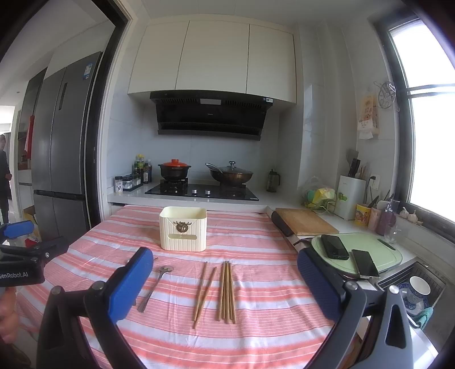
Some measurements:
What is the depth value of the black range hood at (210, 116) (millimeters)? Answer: Its depth is about 1292 mm.
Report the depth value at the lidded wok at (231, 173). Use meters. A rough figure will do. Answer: Roughly 1.16 m from the viewpoint.
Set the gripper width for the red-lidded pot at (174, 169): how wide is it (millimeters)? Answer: I'd estimate 208 mm.
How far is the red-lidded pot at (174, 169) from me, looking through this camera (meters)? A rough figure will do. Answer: The depth is 1.19 m.
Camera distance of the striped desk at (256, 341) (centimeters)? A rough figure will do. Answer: It's roughly 25 cm from the lens.
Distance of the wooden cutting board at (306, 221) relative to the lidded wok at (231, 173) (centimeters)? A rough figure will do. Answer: About 60 cm.
